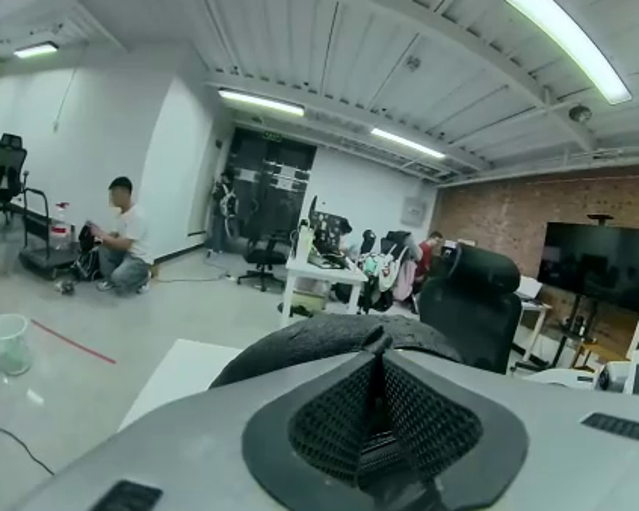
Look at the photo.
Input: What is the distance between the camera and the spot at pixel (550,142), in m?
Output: It's 1.826 metres away.
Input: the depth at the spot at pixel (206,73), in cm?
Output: About 277.0 centimetres.
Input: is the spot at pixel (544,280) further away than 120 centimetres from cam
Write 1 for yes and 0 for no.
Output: 1
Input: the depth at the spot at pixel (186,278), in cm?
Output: Somewhere near 289.9 centimetres.
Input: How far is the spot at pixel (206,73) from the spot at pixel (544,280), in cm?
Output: Around 524.6 centimetres.
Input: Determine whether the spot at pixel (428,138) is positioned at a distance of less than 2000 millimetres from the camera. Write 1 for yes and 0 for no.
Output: 0
